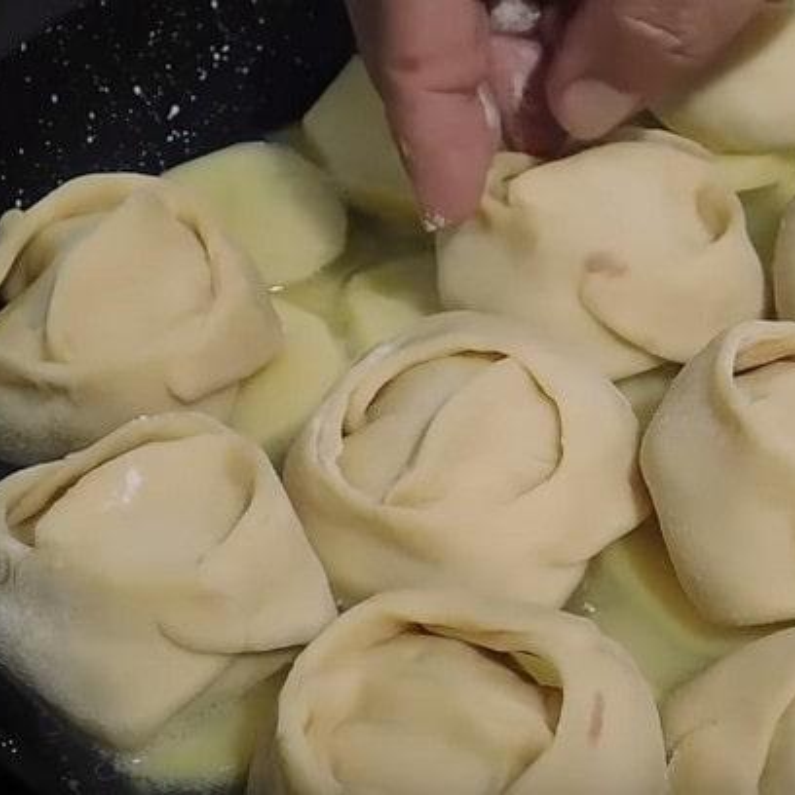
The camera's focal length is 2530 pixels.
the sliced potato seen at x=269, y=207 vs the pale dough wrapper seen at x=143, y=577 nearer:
The pale dough wrapper.
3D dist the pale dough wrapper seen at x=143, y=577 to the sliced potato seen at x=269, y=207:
0.11 m.
